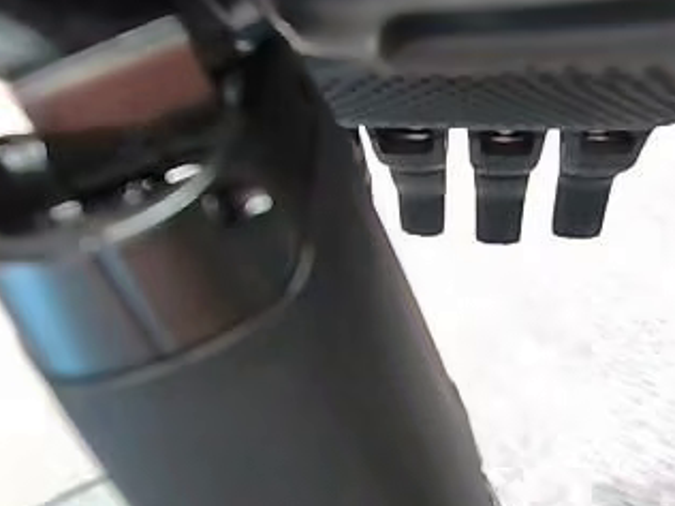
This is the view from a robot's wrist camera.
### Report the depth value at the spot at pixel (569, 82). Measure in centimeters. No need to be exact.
7

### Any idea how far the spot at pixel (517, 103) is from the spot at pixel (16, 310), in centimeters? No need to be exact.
6

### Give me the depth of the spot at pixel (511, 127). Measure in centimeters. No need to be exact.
8

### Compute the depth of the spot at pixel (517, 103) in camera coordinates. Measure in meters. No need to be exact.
0.07

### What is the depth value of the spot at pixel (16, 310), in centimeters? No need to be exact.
8

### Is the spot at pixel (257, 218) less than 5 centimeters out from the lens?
no

